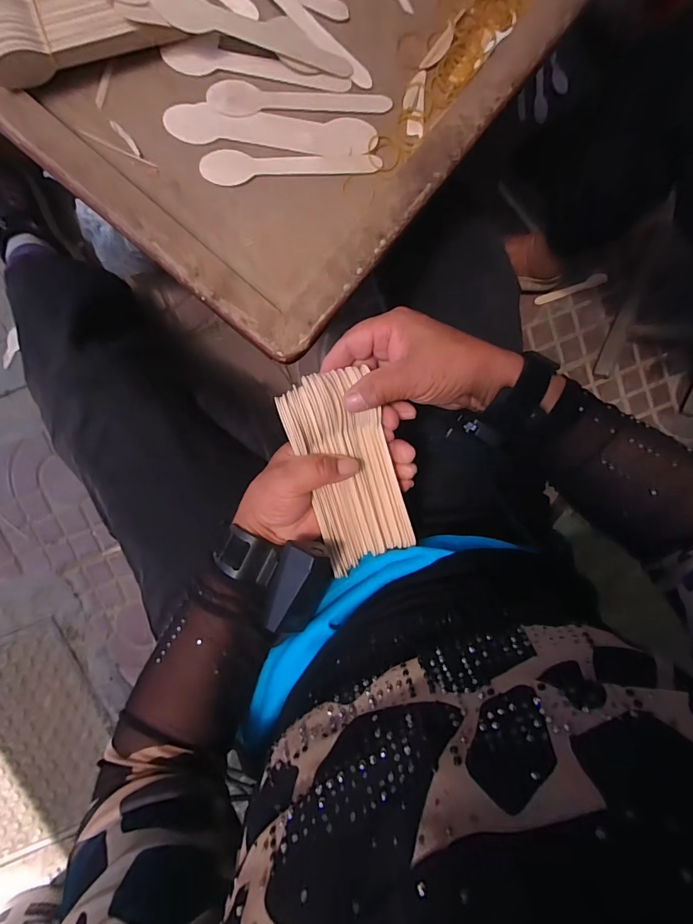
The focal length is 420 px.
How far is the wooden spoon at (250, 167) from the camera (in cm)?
37.1
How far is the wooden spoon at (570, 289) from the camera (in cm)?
84.8
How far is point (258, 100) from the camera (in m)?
0.359
